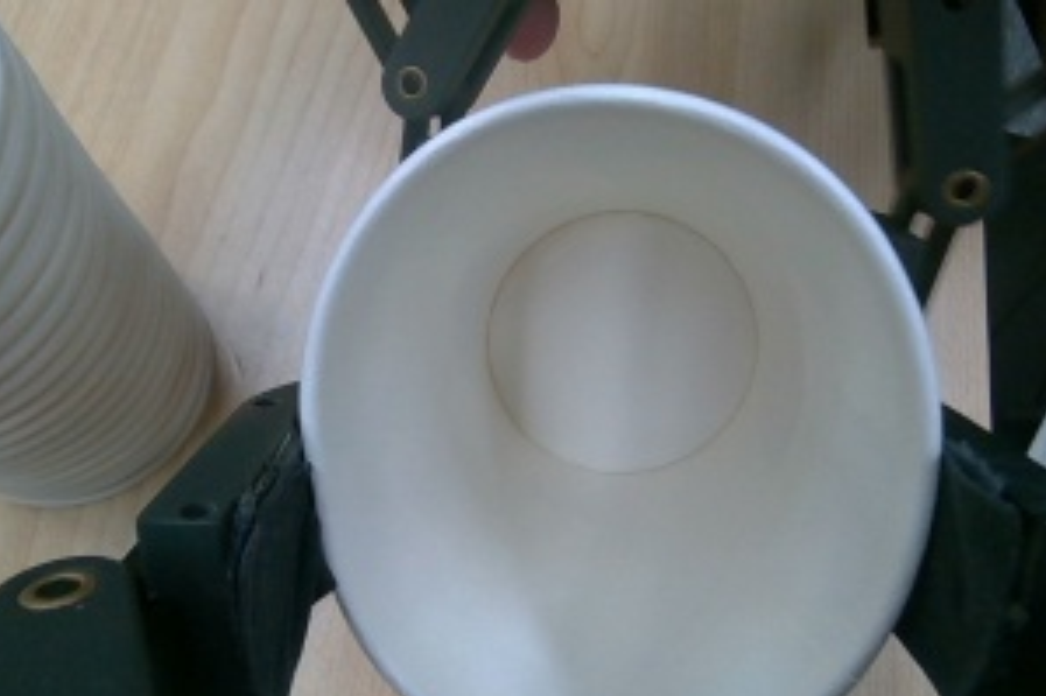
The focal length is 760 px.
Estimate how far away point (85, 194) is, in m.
0.133
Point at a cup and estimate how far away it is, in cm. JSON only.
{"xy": [624, 438], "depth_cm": 14.2}
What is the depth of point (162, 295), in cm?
16.7
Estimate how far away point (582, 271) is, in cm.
12.6
